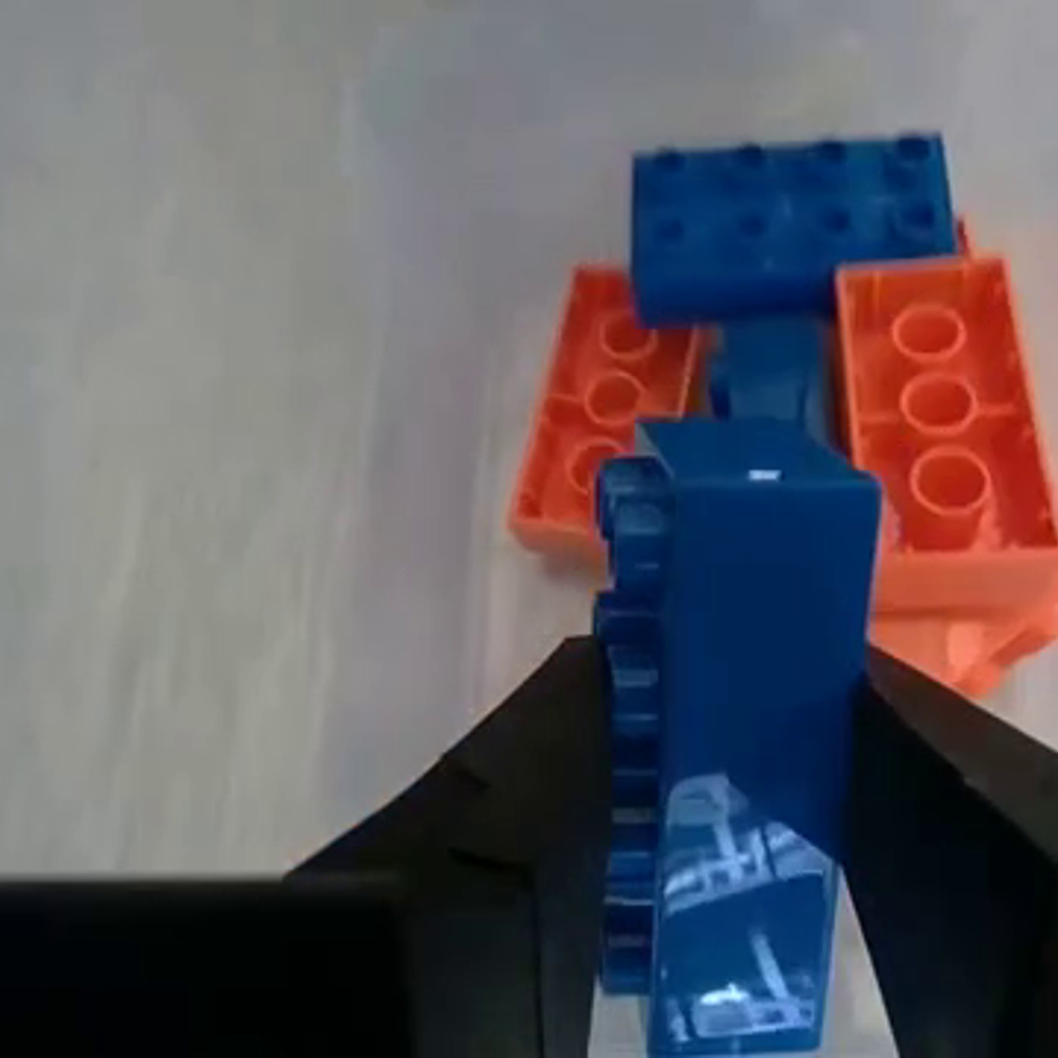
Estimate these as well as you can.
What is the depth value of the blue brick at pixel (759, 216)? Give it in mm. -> 189 mm
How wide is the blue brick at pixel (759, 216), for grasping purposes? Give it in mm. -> 35 mm
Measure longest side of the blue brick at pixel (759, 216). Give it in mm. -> 62 mm
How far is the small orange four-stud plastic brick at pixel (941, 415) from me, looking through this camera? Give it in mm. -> 172 mm
